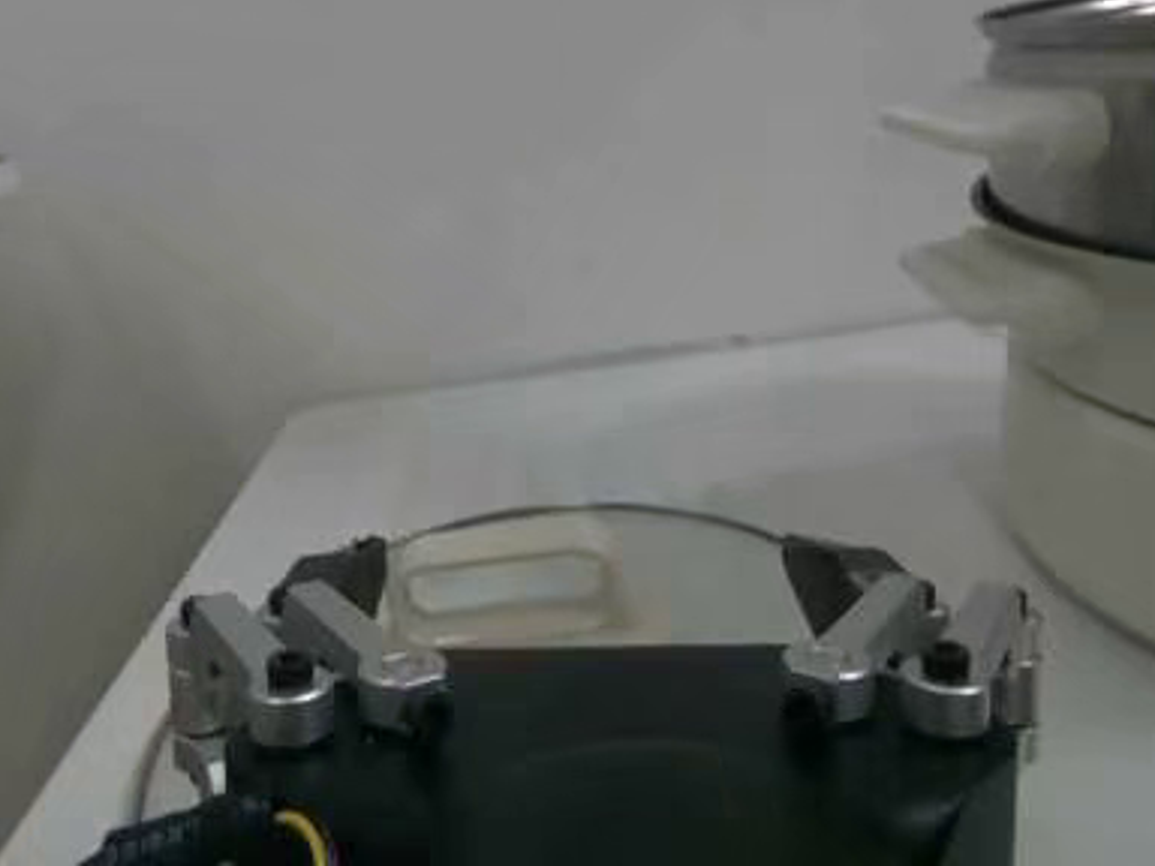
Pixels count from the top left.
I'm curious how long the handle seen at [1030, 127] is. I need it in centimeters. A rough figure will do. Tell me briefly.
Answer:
close to 8 centimeters
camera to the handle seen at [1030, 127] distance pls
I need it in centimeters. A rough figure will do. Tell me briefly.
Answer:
Depth: 31 centimeters.
